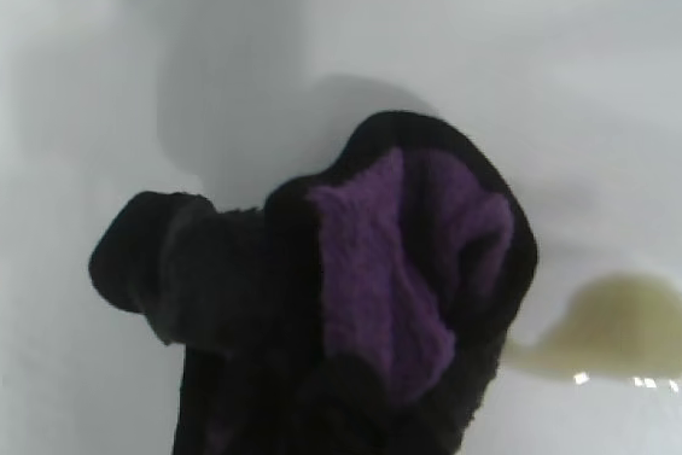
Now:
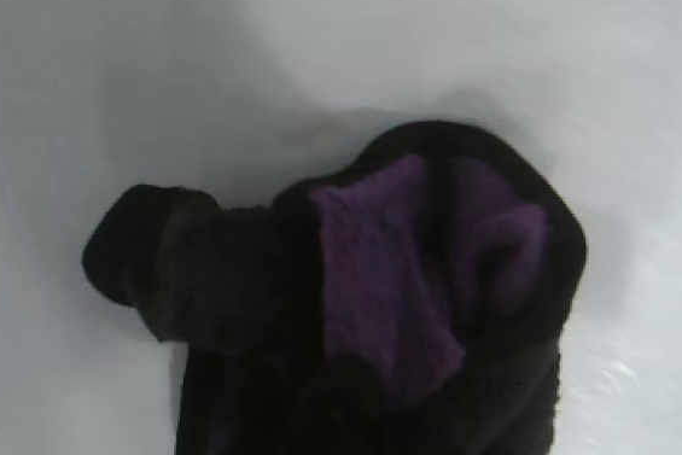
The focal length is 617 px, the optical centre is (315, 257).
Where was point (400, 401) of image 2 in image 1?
on the gripper
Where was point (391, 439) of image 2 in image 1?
on the gripper
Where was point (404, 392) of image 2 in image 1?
on the gripper
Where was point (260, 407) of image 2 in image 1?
on the gripper
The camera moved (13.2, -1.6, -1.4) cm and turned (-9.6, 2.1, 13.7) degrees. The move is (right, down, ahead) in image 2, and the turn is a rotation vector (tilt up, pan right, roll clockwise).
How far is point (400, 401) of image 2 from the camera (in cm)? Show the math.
Match in image 1: it moves with the camera, so can't triangulate
Depth ≈ 10.2 cm
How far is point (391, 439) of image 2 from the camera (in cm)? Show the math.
Match in image 1: it moves with the camera, so can't triangulate
Depth ≈ 9.0 cm
